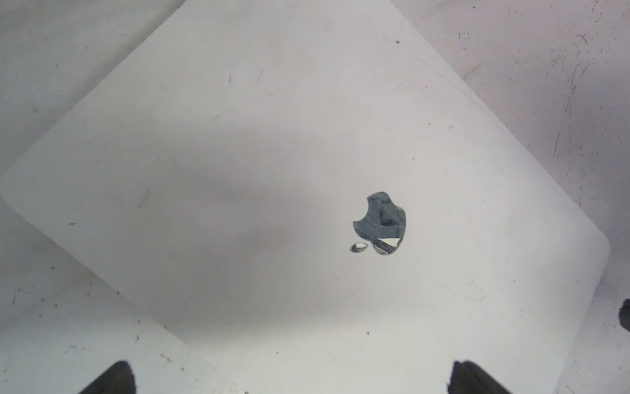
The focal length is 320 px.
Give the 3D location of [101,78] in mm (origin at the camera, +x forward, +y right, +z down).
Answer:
(155, -107, -56)

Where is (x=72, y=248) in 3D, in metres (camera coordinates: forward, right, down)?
(0.133, -0.106, 0.021)

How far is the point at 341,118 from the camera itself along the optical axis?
182mm

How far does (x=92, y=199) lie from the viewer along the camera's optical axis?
5.53 inches

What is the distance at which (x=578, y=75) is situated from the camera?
267 mm

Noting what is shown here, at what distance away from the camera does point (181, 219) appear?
0.497 ft

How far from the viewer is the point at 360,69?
18.9cm

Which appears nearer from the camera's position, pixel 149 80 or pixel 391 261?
pixel 149 80

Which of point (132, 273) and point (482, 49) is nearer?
point (132, 273)

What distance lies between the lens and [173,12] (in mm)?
170

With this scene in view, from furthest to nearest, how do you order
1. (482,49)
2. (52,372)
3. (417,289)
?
(482,49) → (417,289) → (52,372)

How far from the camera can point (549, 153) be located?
24.7 centimetres

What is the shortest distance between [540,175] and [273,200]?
18.3cm

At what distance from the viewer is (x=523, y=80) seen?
24.7 cm

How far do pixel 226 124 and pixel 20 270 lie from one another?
0.367 feet

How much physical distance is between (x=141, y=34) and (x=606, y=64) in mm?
354

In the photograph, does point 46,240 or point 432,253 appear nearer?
point 46,240

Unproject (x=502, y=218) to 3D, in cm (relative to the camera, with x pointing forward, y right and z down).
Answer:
(20.8, 11.7, 1.3)

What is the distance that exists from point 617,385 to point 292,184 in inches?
10.96

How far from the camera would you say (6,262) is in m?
0.134

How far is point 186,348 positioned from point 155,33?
0.149 metres

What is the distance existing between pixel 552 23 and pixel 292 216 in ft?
0.862

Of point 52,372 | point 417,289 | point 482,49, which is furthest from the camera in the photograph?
point 482,49
